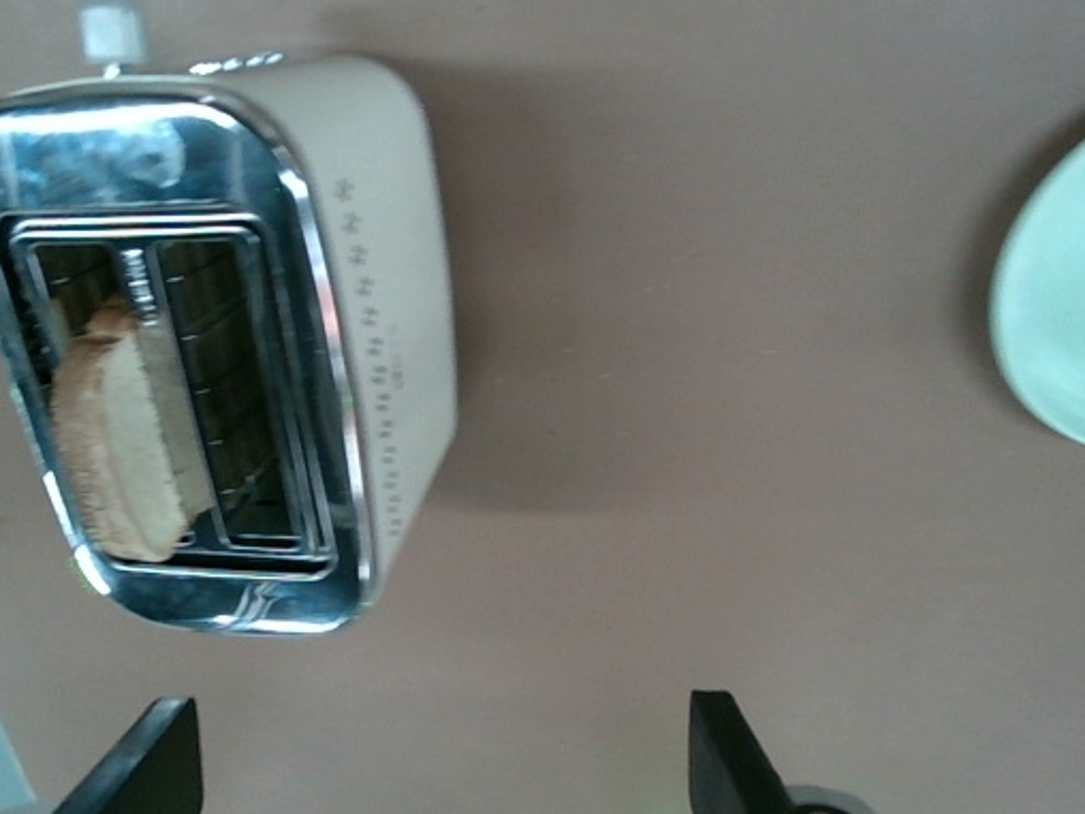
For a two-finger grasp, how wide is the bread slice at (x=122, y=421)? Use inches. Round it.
2 in.
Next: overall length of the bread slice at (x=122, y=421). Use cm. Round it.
10 cm.
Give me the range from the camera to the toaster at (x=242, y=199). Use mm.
294 mm.
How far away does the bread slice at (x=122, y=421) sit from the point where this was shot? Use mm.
315 mm.
